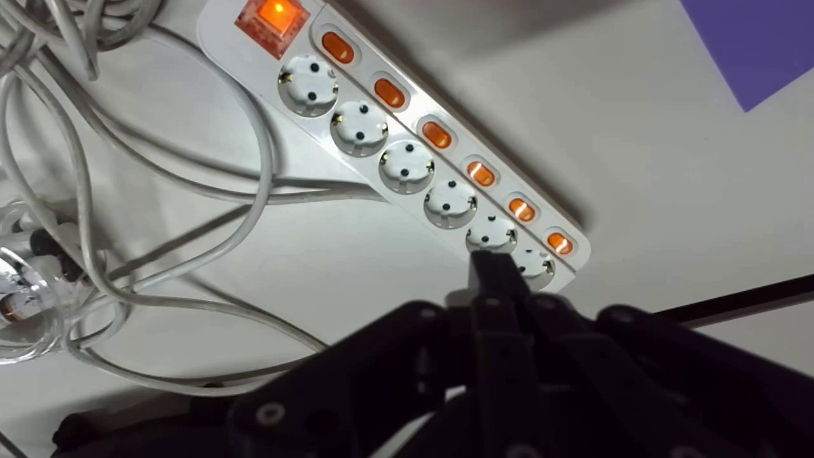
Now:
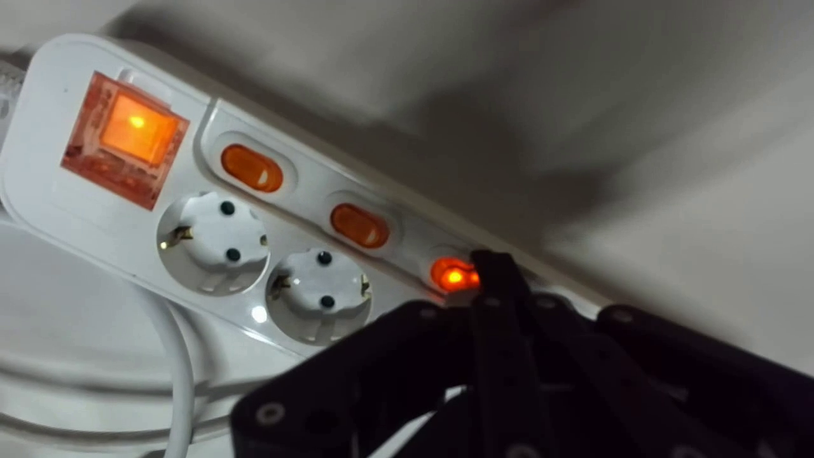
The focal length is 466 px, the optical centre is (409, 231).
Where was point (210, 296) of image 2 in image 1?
[300, 116]
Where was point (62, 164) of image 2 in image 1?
[235, 23]
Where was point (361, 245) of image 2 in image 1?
[389, 104]
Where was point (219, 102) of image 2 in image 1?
[327, 5]
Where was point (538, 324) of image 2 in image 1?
on the gripper
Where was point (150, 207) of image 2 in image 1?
[278, 58]
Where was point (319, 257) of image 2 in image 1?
[361, 108]
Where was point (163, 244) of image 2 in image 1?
[279, 80]
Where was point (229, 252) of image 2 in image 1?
[310, 93]
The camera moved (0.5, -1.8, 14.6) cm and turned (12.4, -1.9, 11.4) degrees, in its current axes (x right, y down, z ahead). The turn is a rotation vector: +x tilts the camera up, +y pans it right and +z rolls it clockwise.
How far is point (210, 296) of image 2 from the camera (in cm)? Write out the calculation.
In image 1: (300, 116)
Lens distortion: small
Without the rotation = (300, 116) rotated by (-12.4, 1.9, -11.4) degrees = (308, 240)
Disparity in x = 308 - 210 = 98 px
Pixels from centre = 308 - 409 = -101 px
Depth = (focal length * move right - pixels from centre * move ahead) / disparity = (466 * 0.5 - (-101) * 14.6) / 98 = (233 - (-1474.6)) / 98 = 1707.6 / 98 = 17.4 cm
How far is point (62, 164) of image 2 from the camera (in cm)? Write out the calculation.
In image 1: (235, 23)
Lens distortion: small
Without the rotation = (235, 23) rotated by (-12.4, 1.9, -11.4) degrees = (237, 169)
Disparity in x = 237 - 62 = 175 px
Pixels from centre = 237 - 409 = -172 px
Depth = (focal length * move right - pixels from centre * move ahead) / disparity = (466 * 0.5 - (-172) * 14.6) / 175 = (233 - (-2511.2)) / 175 = 2744.2 / 175 = 15.7 cm
